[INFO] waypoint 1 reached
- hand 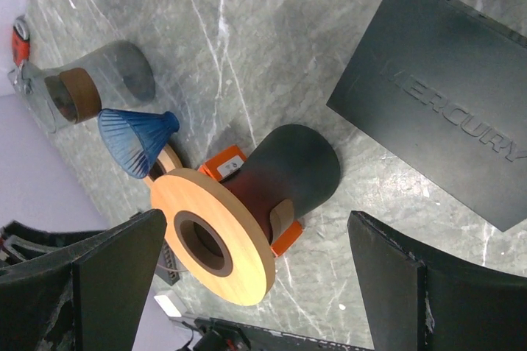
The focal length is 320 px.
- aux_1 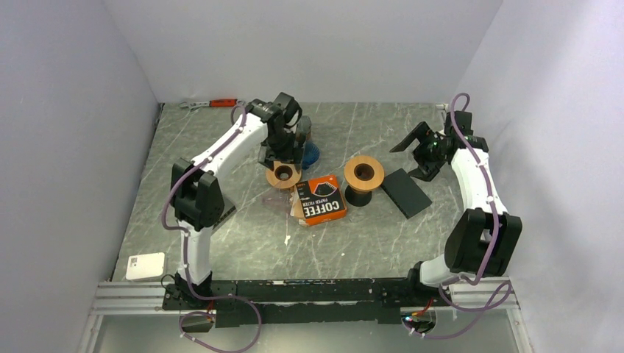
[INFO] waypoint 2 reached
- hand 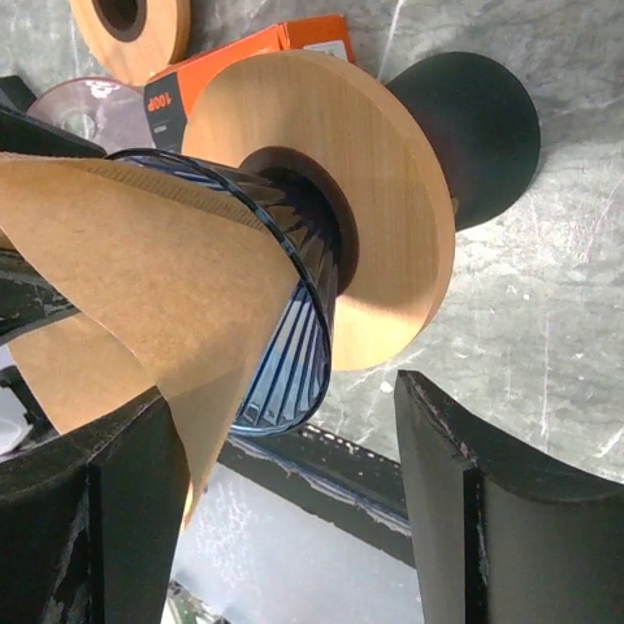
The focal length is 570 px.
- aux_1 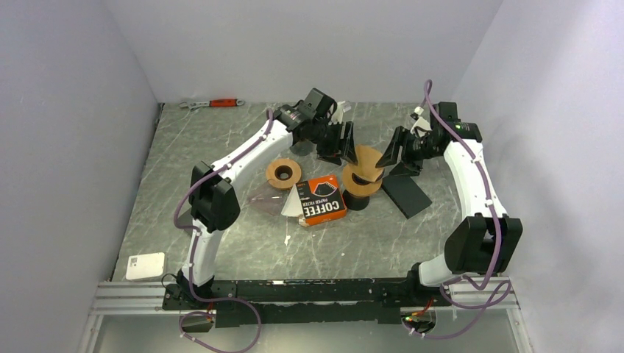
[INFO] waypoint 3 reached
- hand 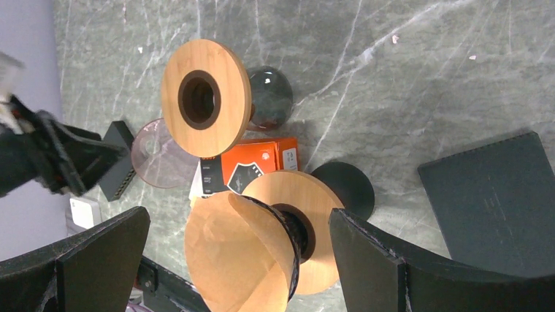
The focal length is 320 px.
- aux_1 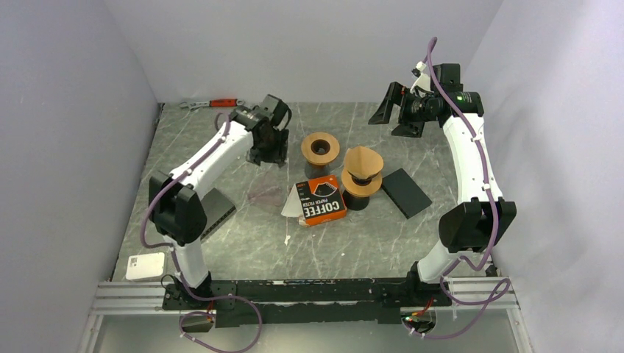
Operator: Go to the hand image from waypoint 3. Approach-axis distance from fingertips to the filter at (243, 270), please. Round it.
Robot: 3cm
